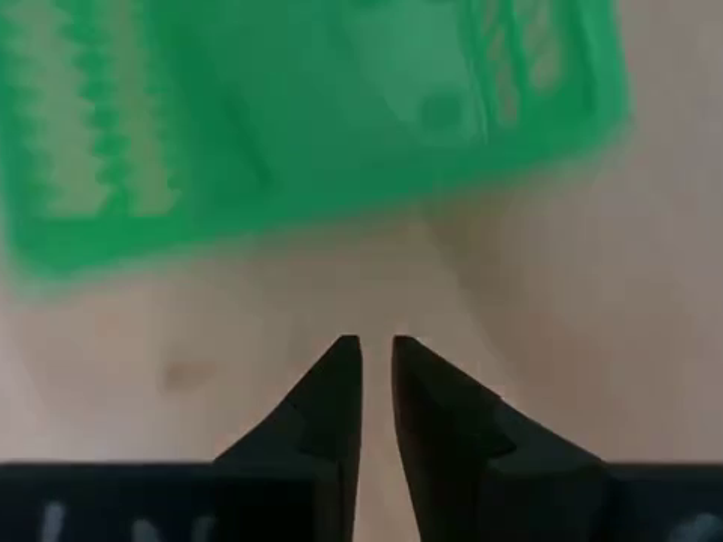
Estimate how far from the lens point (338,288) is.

13.7 centimetres.

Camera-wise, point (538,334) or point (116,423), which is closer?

Point (538,334).

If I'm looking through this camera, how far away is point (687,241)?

12.2 centimetres.

